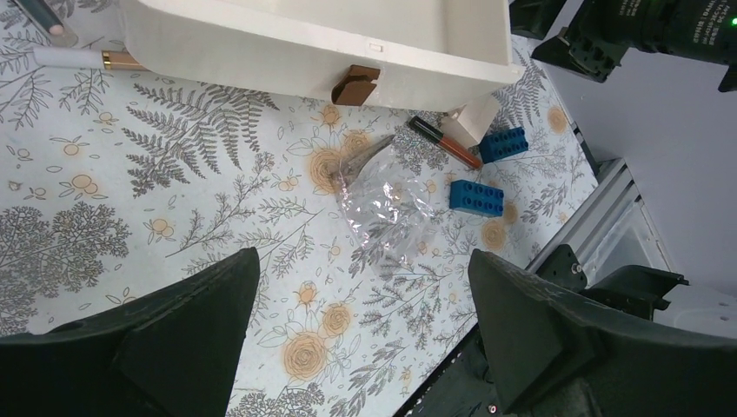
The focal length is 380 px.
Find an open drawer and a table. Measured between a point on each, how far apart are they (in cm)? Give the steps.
Open drawer: at (305, 52), depth ~ 21.3 cm
Table: at (174, 174), depth ~ 30.0 cm
Difference across the image ~ 13.5 cm
Depth difference = 30.0 - 21.3 = 8.7 cm
Total distance = sqrt(difference across the image**2 + depth difference**2) = sqrt(13.5**2 + 8.7**2) = 16.1 cm
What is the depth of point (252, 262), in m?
0.140
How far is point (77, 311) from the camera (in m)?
0.262
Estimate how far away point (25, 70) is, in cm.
26.3
